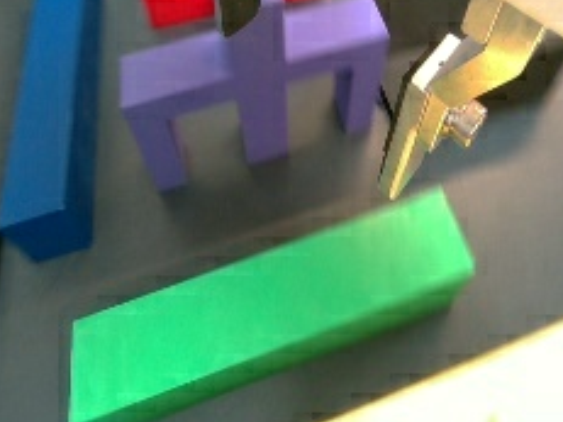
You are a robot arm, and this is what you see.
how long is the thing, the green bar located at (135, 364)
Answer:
19.7 cm
